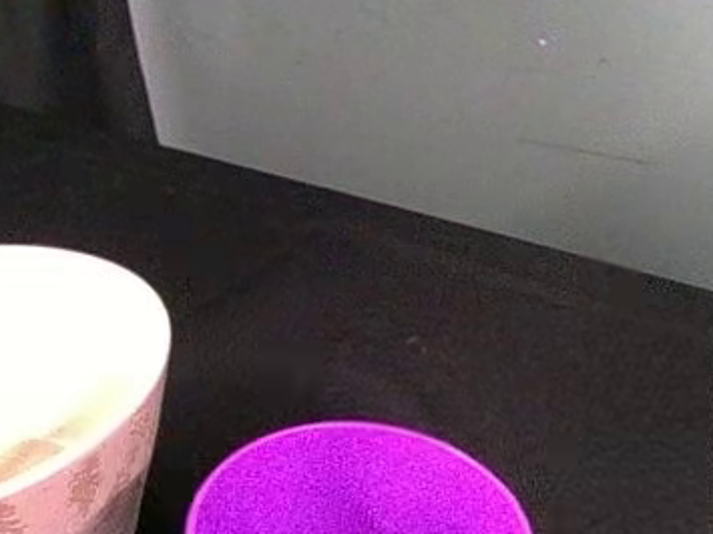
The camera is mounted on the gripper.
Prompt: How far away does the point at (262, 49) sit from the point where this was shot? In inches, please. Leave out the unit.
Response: 33.7

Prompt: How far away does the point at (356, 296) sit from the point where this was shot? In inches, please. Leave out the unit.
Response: 15.3

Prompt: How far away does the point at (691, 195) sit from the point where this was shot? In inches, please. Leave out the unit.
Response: 26.9

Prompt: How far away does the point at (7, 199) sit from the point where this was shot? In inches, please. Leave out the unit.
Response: 19.2

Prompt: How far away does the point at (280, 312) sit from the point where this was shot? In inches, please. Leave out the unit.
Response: 14.8

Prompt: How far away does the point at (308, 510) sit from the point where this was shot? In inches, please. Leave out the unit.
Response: 6.1

